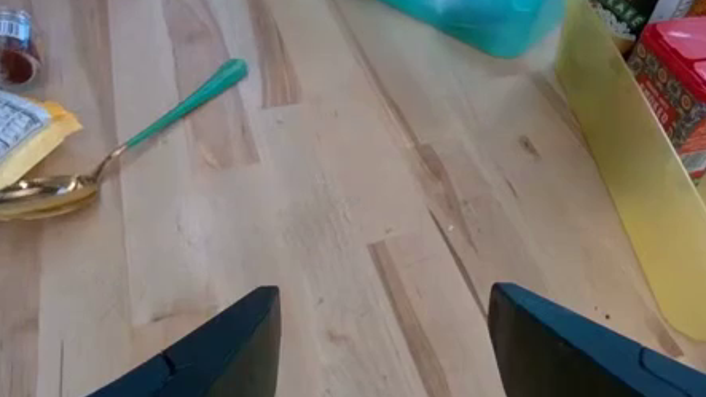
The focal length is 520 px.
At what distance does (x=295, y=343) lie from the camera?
0.260 meters

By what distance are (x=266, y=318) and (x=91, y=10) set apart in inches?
17.64

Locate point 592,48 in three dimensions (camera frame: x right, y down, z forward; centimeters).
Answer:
(15.5, -9.7, 34.2)

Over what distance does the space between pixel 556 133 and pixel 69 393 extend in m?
0.328

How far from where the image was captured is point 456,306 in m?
0.274

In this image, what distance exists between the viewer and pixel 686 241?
25.0cm

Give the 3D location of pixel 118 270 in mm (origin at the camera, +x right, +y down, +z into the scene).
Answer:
(-129, 40, 285)

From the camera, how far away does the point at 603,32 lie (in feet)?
1.071

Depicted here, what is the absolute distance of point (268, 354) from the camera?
0.294 ft

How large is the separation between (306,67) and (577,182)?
0.209m

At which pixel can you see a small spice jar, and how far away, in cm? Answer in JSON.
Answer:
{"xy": [5, 43], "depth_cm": 36.9}

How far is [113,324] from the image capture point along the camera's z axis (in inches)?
10.43

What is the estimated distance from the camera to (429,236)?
11.89 inches

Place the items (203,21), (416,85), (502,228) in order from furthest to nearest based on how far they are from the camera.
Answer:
1. (203,21)
2. (416,85)
3. (502,228)

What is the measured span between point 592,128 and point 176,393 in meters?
0.340

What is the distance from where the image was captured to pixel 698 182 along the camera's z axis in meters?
0.327

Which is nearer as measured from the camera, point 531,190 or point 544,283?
point 544,283

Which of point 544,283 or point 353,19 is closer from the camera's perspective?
point 544,283
